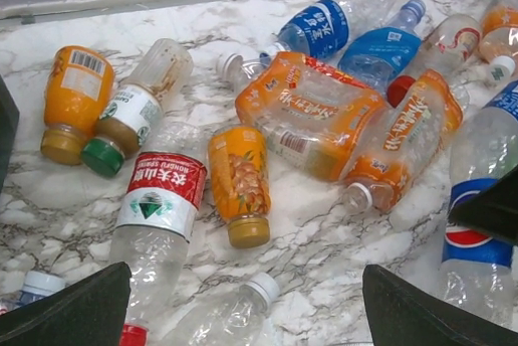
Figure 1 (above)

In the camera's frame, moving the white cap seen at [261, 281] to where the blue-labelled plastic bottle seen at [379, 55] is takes 0.144 m to the right, 0.259 m up and 0.124 m forward.
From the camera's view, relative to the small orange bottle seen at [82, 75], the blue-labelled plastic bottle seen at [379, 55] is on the right.
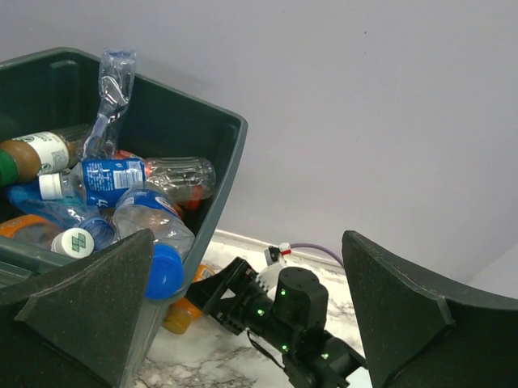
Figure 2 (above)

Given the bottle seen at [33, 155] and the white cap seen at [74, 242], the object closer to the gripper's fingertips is the white cap.
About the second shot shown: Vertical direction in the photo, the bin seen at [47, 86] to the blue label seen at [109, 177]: down.
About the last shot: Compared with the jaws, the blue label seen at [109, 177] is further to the left in the image.
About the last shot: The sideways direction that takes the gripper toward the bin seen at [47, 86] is left.
